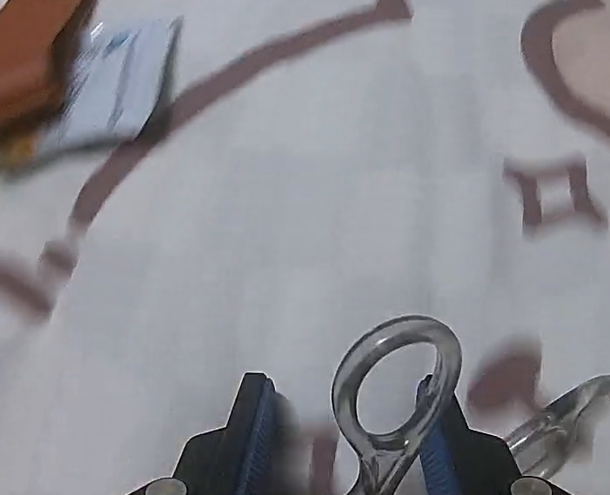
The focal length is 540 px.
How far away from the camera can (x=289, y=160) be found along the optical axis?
154 mm

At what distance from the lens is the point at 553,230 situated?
13.3 cm

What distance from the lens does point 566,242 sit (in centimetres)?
13.1

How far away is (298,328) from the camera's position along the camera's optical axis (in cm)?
12.8

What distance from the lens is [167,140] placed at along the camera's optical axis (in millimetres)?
163

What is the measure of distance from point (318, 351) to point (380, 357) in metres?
0.01

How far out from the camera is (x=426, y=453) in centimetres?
9.8

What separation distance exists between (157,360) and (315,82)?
0.10 meters

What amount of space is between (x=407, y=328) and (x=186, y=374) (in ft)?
0.18

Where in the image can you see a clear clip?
(385,421)

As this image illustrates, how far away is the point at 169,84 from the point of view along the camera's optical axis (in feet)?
0.58

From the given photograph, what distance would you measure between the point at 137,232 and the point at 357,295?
0.212 ft

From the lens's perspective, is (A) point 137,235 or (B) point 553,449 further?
(A) point 137,235

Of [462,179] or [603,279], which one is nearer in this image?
[603,279]

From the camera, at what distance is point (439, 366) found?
0.378ft

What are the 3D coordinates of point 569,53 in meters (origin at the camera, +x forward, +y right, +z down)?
(0.165, 0.092, -0.070)

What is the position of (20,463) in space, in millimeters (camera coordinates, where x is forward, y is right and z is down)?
(117, -75, 55)

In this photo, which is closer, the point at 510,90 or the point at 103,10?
the point at 510,90
